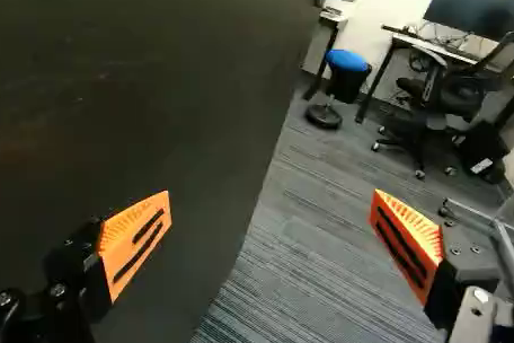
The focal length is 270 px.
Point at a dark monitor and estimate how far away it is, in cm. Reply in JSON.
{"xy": [483, 9], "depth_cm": 199.7}
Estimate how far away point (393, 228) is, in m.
0.151
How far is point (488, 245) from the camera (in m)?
1.486
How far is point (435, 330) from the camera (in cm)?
102.1
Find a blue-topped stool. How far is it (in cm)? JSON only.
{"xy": [349, 68], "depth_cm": 191.2}
